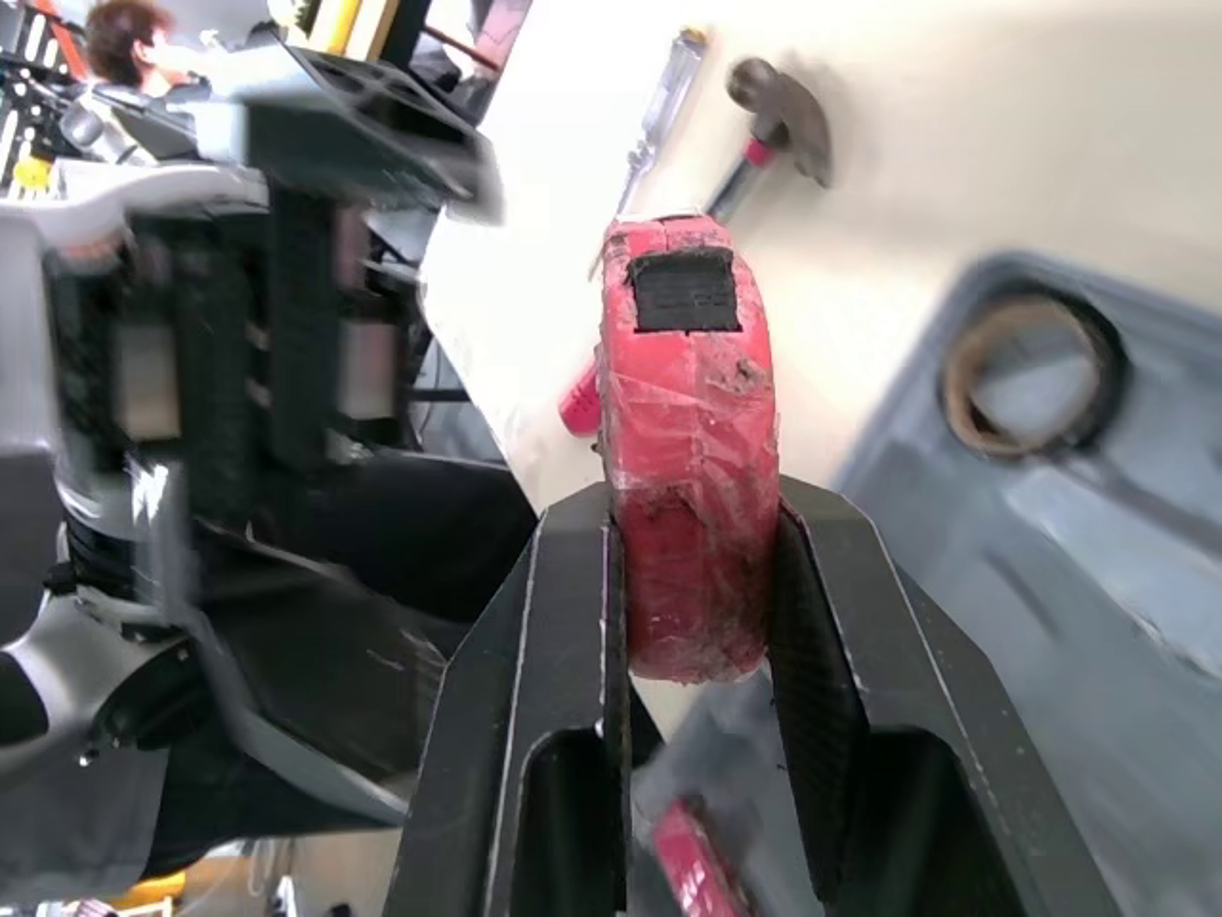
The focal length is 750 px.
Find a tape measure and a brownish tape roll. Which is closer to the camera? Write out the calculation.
Tape measure: pixel (690, 440), depth ≈ 7.7 cm
Brownish tape roll: pixel (1032, 371), depth ≈ 17.9 cm
Comparison: 7.7 < 17.9
Answer: tape measure
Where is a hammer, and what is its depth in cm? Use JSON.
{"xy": [774, 115], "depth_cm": 27.3}
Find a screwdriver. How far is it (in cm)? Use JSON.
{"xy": [661, 106], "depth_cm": 36.6}
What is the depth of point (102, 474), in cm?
14.4
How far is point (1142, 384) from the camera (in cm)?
16.0
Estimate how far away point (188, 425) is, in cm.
14.3
